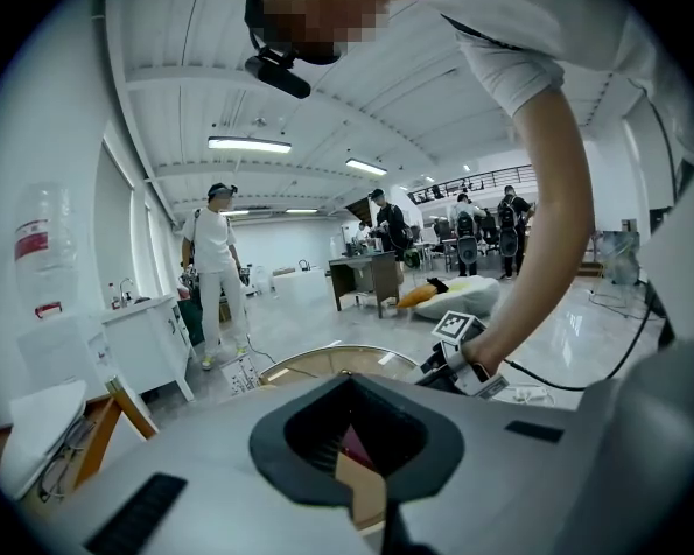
> Is the point at x=280, y=373 more in the foreground than the point at x=393, y=269?
Yes
> Say the depth of the point at x=298, y=211. Answer in m. Reply in plain English.
The camera is separated from the point at x=298, y=211 by 5.75 meters.
> Does the camera see the point at x=218, y=269 from a shorter distance than the point at x=326, y=244?
Yes
> Depth estimate for the point at x=481, y=163, please. Answer in m. Reply in plain English.
The point at x=481, y=163 lies at roughly 3.79 meters from the camera.
> What distance separates the point at x=287, y=135 from the camera in m? Reply in plain English.
Measured from the camera, the point at x=287, y=135 is 2.63 meters away.
> Determine the distance from the point at x=280, y=373 to the point at x=287, y=135. Answer in m. Reply in plain English.
The point at x=280, y=373 and the point at x=287, y=135 are 3.66 meters apart.
